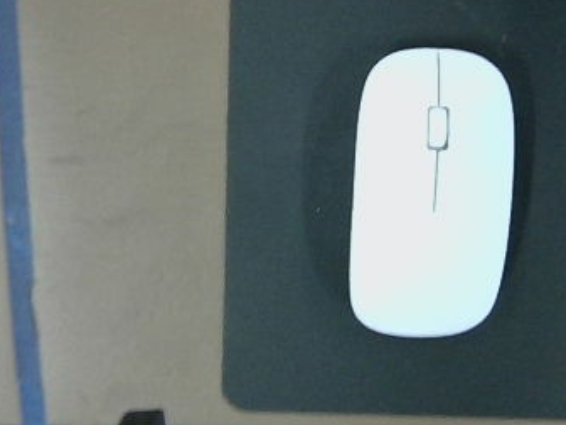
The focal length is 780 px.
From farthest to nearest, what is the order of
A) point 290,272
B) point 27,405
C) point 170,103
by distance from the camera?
point 27,405 > point 290,272 > point 170,103

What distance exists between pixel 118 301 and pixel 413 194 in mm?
126

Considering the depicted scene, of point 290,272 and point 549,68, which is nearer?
point 549,68

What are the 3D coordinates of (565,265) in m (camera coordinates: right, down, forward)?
(0.113, 0.022, 0.311)

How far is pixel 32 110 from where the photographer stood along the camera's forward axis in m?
0.297

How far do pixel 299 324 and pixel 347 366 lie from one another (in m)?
0.028

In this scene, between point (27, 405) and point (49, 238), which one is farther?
point (27, 405)

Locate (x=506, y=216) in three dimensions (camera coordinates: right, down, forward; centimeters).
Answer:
(8.1, 0.2, 28.1)

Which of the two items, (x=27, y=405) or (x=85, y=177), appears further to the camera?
(x=27, y=405)

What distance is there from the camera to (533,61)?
0.285 meters

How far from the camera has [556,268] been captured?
0.312m

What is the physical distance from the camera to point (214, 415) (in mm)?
337

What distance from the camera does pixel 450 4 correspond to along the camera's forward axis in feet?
0.916

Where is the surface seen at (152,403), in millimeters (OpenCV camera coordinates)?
(-53, 78, 336)

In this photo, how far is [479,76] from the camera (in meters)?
0.272

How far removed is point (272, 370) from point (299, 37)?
136 millimetres

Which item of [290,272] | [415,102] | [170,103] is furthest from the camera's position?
[290,272]

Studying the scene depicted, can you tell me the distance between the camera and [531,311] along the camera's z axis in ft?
1.043

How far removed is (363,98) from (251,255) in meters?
0.080

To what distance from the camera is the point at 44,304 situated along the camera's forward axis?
32.3 cm

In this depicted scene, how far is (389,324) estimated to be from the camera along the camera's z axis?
304mm

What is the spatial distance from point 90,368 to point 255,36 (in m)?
0.151

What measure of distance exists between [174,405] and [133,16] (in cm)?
15.9
